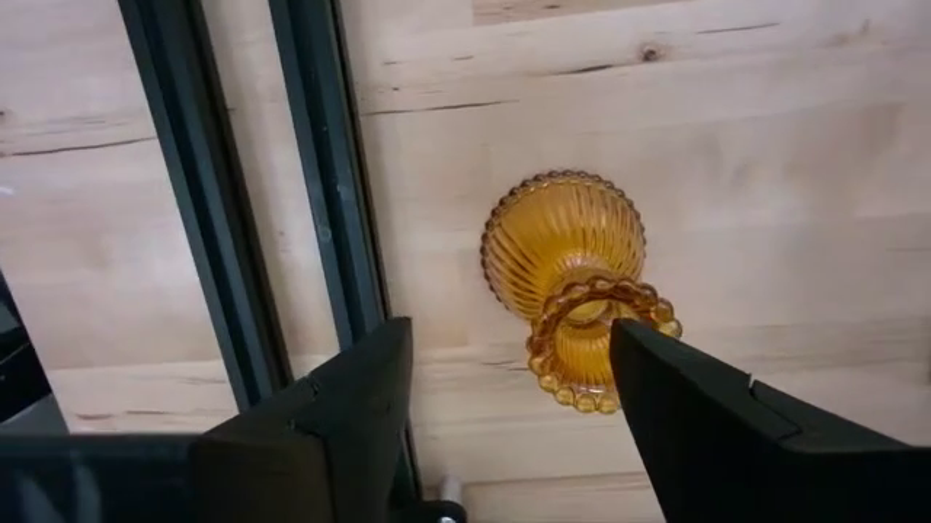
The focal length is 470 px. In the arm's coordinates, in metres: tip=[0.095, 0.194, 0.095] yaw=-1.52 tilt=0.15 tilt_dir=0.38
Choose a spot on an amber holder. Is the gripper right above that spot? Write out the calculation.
Amber holder: pixel (563, 240)
Where the gripper would land: (506, 284)
Gap right in the image ≈ 0.019 m
Gap up in the image ≈ 0.017 m
Image right, in the arm's axes = (cos(yaw), sin(yaw)) = (cos(-1.52), sin(-1.52)) = (0.051, -0.999)
Image up, in the arm's axes = (-sin(yaw), cos(yaw)) = (0.999, 0.051)
Move = gap right × image right + gap up × image up = 0.019 × (0.051, -0.999) + 0.017 × (0.999, 0.051) = (0.018, -0.018) m
Goal = tip + move = (0.095, 0.194) + (0.018, -0.018) = (0.113, 0.176) m
Length of the move = √(0.018² + (-0.018)²) = 0.025 m
Lined up (within 0.02 m)? 0.025 ≥ 0.02, so no
